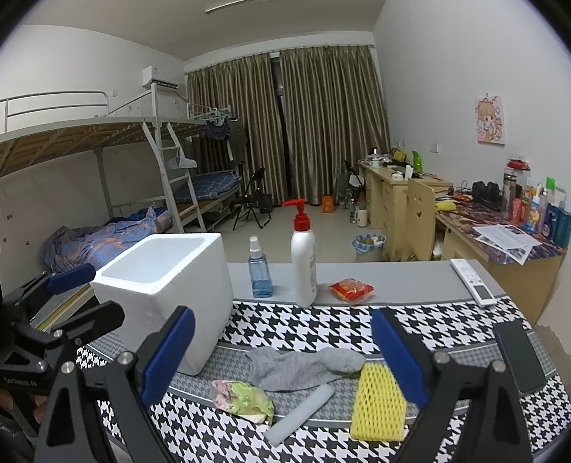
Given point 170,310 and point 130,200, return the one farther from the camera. point 130,200
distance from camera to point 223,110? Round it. 3.4 m
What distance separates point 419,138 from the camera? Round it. 2.1 m
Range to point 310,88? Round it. 3.3 m
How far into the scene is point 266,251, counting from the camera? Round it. 2.4 m
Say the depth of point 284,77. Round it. 3.2 m
